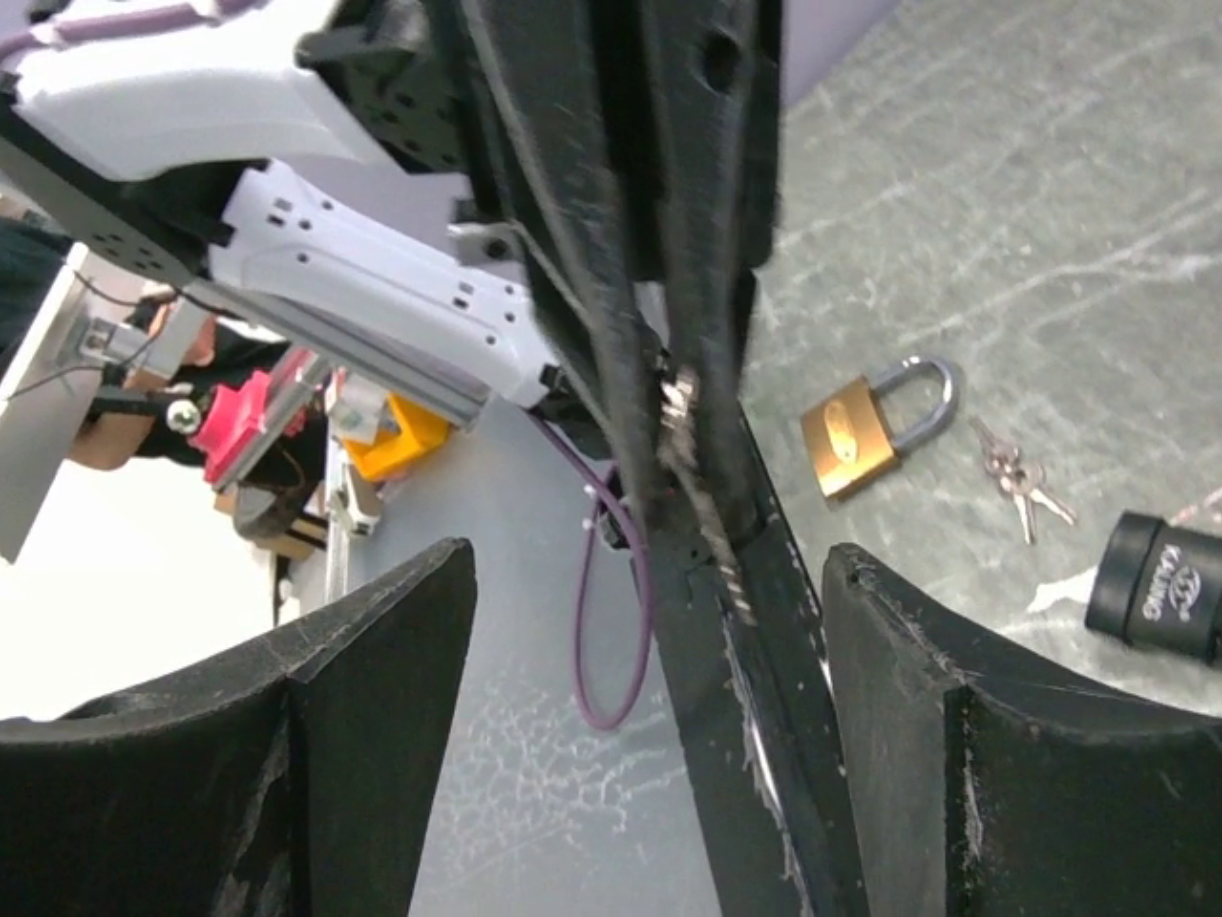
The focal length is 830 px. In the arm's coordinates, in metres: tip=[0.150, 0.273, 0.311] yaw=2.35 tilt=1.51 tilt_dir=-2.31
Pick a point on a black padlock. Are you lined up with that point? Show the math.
Black padlock: pixel (1175, 572)
Where the gripper would land, going straight down: (1162, 823)
Gap right in the image ≈ 0.041 m
Gap up in the image ≈ 0.087 m
Image right, in the arm's axes = (cos(yaw), sin(yaw)) = (cos(2.35), sin(2.35)) = (-0.703, 0.711)
Image up, in the arm's axes = (-sin(yaw), cos(yaw)) = (-0.711, -0.703)
Move = gap right * image right + gap up * image up = 0.041 * (-0.703, 0.711) + 0.087 * (-0.711, -0.703) = (-0.091, -0.032) m
Target = tip + move = (0.150, 0.273) + (-0.091, -0.032) = (0.059, 0.241) m
Distance to move = sqrt((-0.091)^2 + (-0.032)^2) = 0.096 m
Lined up (within 0.02 m)? 0.096 >= 0.02, so no
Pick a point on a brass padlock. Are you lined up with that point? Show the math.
Brass padlock: pixel (854, 444)
Where the gripper would land, going straight down: (1162, 823)
Gap right in the image ≈ -0.102 m
Gap up in the image ≈ 0.227 m
Image right, in the arm's axes = (cos(yaw), sin(yaw)) = (cos(2.35), sin(2.35)) = (-0.703, 0.711)
Image up, in the arm's axes = (-sin(yaw), cos(yaw)) = (-0.711, -0.703)
Move = gap right * image right + gap up * image up = -0.102 * (-0.703, 0.711) + 0.227 * (-0.711, -0.703) = (-0.090, -0.232) m
Target = tip + move = (0.150, 0.273) + (-0.090, -0.232) = (0.060, 0.041) m
Distance to move = sqrt((-0.090)^2 + (-0.232)^2) = 0.249 m
Lined up (within 0.02 m)? 0.249 >= 0.02, so no
